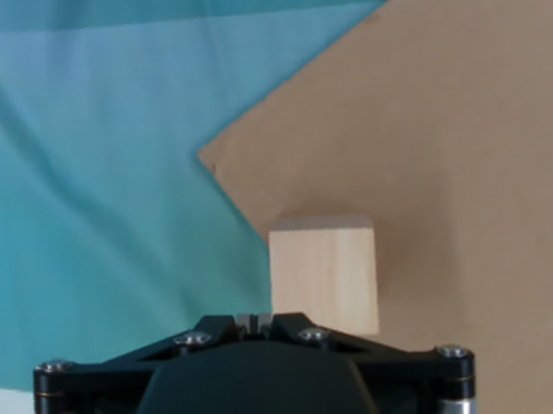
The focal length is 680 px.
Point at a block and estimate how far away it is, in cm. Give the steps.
Location: (321, 246)
Edges: (272, 279), (376, 274)
Apparent span = √((376 - 272)² + (279 - 274)²) = 104 px
Real span ≈ 5.8 cm
Depth = focal length · real span / apparent span = 680 · 5.8 / 104 = 37.9 cm
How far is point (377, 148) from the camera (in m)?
0.432
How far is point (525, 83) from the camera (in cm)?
42.4
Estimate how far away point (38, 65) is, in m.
0.453
